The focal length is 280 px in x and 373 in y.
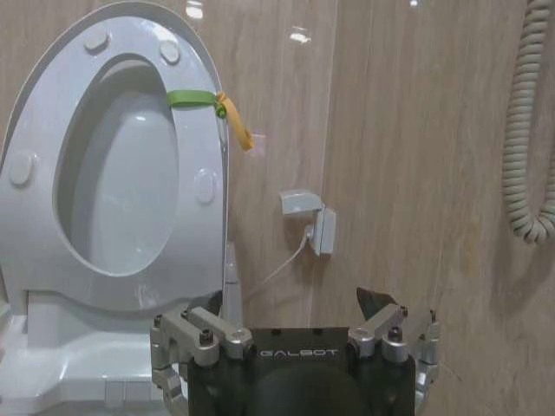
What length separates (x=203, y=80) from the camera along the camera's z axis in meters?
0.537

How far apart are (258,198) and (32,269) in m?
0.575

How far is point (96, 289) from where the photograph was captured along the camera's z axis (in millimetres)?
498

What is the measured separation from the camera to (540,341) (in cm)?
26.8

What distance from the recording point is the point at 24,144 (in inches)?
18.41

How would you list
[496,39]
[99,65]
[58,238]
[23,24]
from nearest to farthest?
[496,39], [58,238], [99,65], [23,24]

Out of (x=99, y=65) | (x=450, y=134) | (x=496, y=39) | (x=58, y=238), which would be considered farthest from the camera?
(x=99, y=65)

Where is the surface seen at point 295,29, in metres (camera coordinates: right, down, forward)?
(0.051, -0.437, 0.887)

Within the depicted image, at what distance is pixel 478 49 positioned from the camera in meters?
0.359

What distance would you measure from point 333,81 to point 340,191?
29.3 centimetres

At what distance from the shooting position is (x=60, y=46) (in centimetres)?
51.9

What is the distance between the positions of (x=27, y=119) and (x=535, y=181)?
28.02 inches

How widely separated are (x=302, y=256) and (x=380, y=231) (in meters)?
0.396

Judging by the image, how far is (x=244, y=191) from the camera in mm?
910

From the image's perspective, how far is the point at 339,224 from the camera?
0.775 metres

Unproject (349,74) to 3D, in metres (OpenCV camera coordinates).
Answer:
(0.193, -0.290, 0.773)

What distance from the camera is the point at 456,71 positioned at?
15.44 inches

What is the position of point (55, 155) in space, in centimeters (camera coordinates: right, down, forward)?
(-37.8, -7.4, 47.3)

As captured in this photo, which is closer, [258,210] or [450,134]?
[450,134]

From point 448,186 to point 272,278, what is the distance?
2.034ft

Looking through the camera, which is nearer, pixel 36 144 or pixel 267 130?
pixel 36 144

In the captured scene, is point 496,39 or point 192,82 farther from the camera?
point 192,82

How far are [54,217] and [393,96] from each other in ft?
2.070
